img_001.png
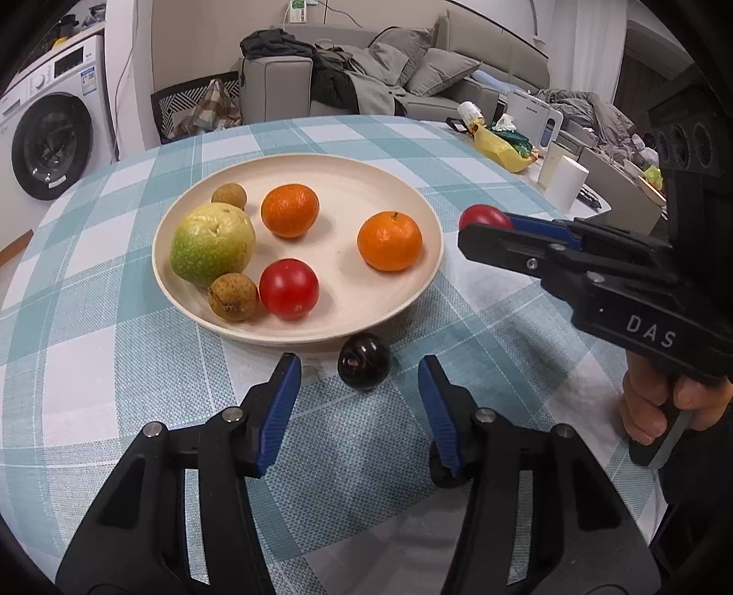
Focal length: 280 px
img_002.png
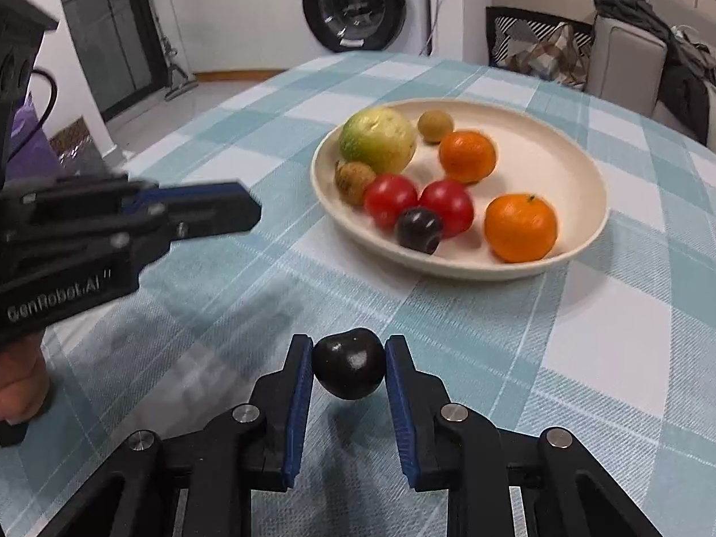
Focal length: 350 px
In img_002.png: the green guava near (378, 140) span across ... 0.048 m
